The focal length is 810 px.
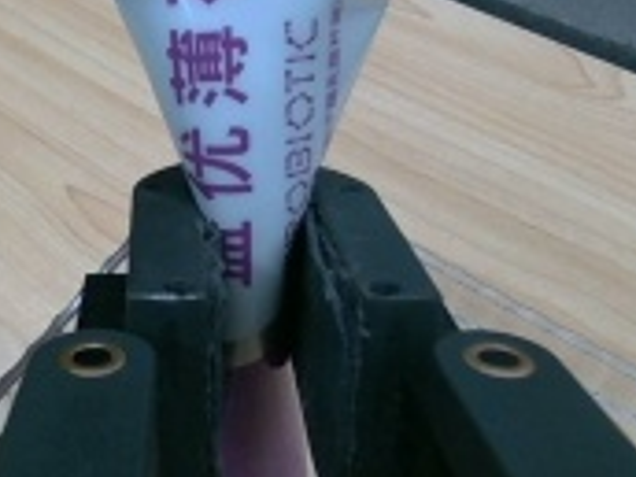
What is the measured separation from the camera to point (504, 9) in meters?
1.336

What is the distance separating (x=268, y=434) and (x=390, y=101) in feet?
0.777

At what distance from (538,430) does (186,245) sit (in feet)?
0.122

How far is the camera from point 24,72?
312 mm

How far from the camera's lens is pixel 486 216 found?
29.0 centimetres

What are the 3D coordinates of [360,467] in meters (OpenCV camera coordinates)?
(0.004, 0.023, 0.083)

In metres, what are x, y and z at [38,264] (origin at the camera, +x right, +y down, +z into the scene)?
(-0.092, 0.009, 0.257)

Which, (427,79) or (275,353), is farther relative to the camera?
(427,79)

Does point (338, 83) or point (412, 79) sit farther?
point (412, 79)

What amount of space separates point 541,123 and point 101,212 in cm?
16.9

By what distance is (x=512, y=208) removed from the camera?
293mm

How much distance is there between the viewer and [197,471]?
0.264 feet

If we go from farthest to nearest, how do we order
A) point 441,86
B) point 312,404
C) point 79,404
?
point 441,86
point 312,404
point 79,404

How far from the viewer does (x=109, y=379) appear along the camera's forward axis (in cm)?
6.7

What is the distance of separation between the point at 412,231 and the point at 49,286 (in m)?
0.123

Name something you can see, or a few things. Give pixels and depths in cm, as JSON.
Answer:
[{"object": "white tube", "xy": [249, 16], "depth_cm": 7.5}]

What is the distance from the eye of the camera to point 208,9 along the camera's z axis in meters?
0.074

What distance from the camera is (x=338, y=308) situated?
0.083m
